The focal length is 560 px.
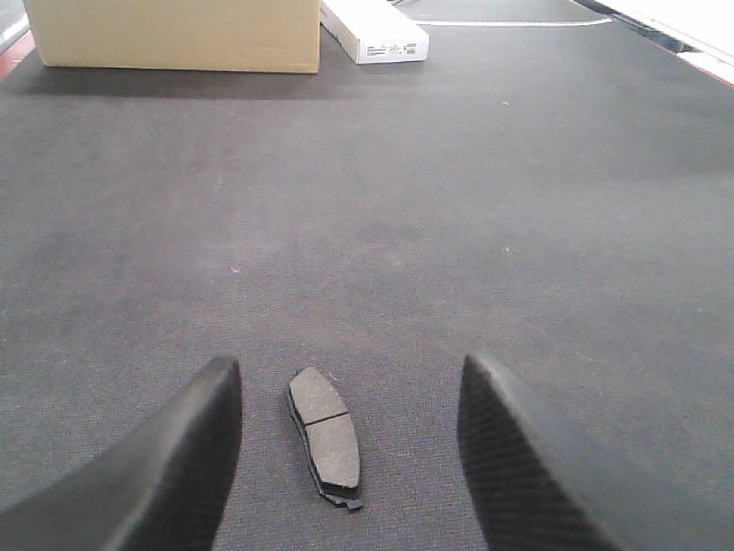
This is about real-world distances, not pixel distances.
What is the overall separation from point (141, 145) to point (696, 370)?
0.661 metres

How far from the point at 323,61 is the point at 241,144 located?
0.368 meters

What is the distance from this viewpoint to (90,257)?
1.772ft

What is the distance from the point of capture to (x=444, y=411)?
1.365 ft

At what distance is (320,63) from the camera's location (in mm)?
1037

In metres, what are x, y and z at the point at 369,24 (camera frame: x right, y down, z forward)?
(0.030, -0.433, 1.090)

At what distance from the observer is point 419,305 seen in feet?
1.669

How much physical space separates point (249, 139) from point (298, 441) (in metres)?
0.487

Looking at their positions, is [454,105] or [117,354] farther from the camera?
[454,105]

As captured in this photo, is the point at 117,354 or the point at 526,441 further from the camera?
the point at 117,354

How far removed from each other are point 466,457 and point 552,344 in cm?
39.4

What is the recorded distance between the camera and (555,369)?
1.497ft

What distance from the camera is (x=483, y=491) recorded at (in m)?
0.107

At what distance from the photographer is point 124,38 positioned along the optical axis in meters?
0.922

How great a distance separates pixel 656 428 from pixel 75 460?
401mm

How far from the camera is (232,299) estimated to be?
0.503m

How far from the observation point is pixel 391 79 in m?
0.989

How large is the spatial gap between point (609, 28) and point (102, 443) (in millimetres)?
1373

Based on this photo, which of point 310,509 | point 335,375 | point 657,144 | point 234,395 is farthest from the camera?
point 657,144

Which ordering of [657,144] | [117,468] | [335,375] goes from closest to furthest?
[117,468] < [335,375] < [657,144]

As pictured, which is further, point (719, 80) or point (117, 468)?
point (719, 80)

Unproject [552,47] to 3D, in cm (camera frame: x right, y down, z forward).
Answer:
(41.3, -42.3, 119.0)

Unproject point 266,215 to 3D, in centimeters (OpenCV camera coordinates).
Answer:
(-9.6, -3.9, 61.9)
